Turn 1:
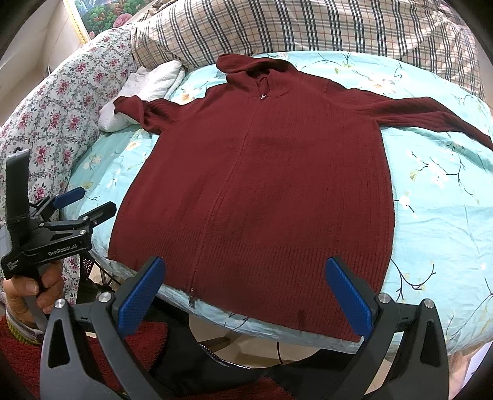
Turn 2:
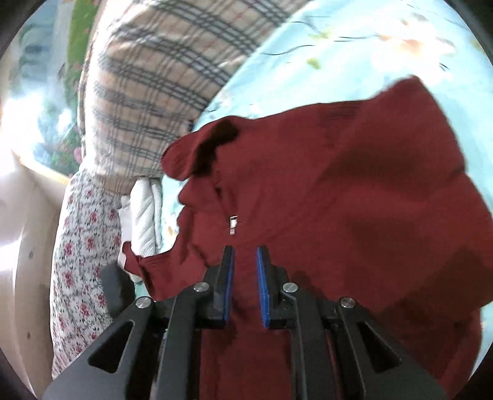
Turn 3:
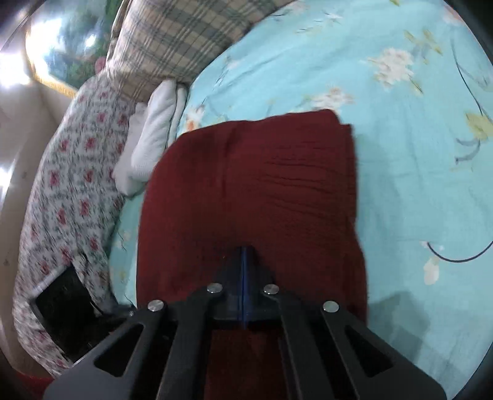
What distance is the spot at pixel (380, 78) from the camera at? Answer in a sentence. It's about 119 millimeters away.
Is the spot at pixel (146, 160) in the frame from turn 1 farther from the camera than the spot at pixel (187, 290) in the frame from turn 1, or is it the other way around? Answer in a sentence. The spot at pixel (146, 160) in the frame from turn 1 sits farther back.
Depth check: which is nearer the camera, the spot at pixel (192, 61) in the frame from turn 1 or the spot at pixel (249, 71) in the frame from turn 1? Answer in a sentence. The spot at pixel (249, 71) in the frame from turn 1 is the nearer one.
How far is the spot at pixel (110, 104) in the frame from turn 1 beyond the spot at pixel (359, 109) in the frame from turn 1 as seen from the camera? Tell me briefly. Just about 270 millimeters.
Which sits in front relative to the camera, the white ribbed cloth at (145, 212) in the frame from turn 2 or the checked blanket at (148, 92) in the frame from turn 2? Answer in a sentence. I'd say the checked blanket.
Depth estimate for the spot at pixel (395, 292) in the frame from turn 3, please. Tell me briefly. Somewhere near 75 millimeters.
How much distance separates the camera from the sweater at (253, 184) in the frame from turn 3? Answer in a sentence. The sweater at (253, 184) in the frame from turn 3 sits about 130 millimeters away.
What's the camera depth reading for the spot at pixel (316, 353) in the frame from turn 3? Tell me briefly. Roughly 42 millimeters.
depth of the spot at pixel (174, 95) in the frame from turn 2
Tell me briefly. Estimated at 330 millimeters.
